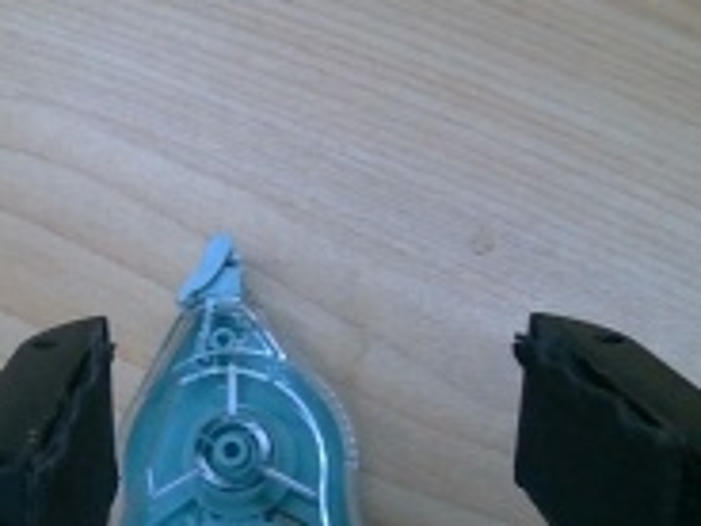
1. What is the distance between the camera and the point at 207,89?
7.0 in
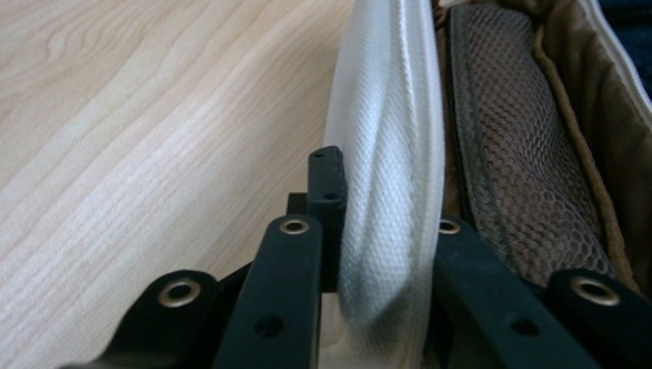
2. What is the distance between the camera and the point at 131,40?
7.6 in
